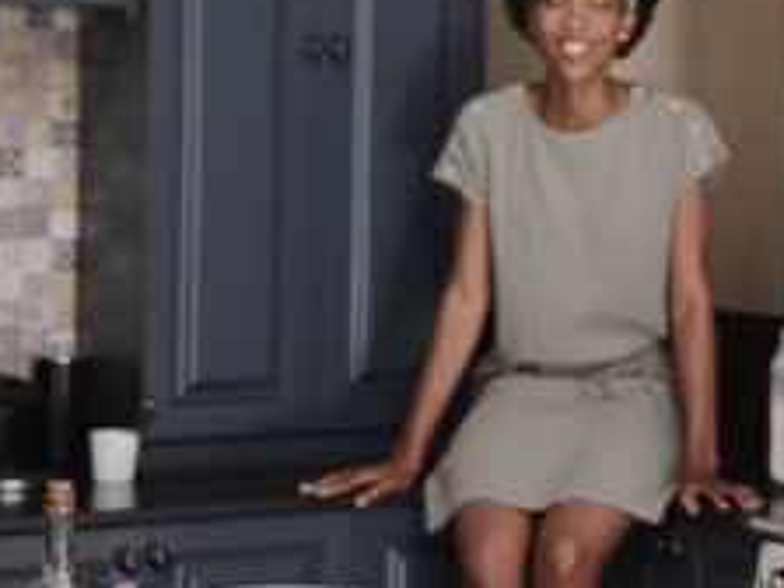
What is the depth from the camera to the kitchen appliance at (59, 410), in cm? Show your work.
Opposite edges: (63, 358), (63, 477)
Real size across the line of sight ≈ 17.5 cm
Size in pixels = 477 - 358 = 119 px
Focal length ≈ 2430 px
Depth = focal length × real size / size in pixels = 2430 × 17.5 / 119 = 357.4 cm
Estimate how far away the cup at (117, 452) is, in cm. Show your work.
Opposite edges: (114, 426), (114, 484)
Real size across the line of sight ≈ 8.0 cm
Size in pixels = 484 - 426 = 58 px
Depth = focal length × real size / size in pixels = 2430 × 8.0 / 58 = 335.2 cm
